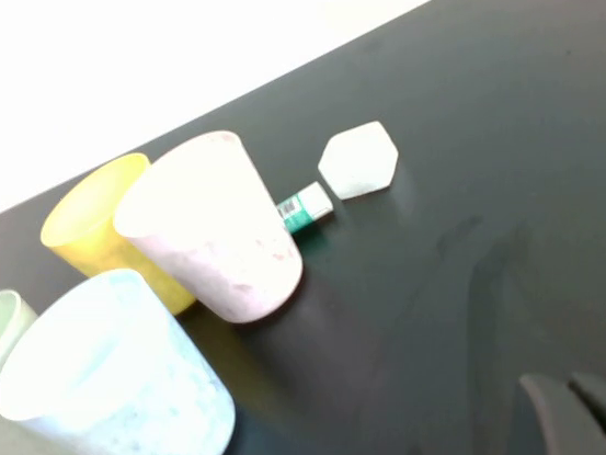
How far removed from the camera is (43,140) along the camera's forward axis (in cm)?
75.0

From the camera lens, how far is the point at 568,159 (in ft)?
1.148

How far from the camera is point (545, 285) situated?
0.298m

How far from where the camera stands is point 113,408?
0.277 metres

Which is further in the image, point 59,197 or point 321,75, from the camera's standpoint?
point 59,197

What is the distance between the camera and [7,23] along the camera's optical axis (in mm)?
659

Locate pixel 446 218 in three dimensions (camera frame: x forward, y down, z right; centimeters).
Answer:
(36.6, -0.5, 7.9)

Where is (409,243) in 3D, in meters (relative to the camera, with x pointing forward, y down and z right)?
(0.367, 0.009, 0.059)

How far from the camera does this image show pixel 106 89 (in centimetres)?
69.4

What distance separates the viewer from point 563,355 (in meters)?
0.268

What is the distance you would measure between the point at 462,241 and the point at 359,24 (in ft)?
1.087

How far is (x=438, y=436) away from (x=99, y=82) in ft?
1.808

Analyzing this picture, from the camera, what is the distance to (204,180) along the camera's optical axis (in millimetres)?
399

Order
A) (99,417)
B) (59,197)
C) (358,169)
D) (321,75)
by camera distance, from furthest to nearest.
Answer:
(59,197) > (321,75) > (358,169) > (99,417)

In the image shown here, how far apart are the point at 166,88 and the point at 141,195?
32.6cm

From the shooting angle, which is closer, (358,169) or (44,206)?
(358,169)

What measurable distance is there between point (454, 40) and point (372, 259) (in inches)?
8.92

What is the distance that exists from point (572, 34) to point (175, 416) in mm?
339

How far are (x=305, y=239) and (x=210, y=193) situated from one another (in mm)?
108

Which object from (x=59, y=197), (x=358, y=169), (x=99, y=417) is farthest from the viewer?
(x=59, y=197)

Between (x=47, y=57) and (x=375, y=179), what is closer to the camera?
(x=375, y=179)

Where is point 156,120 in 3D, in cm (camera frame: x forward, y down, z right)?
(71.2, -11.6, -15.8)

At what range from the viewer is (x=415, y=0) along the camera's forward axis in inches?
23.39
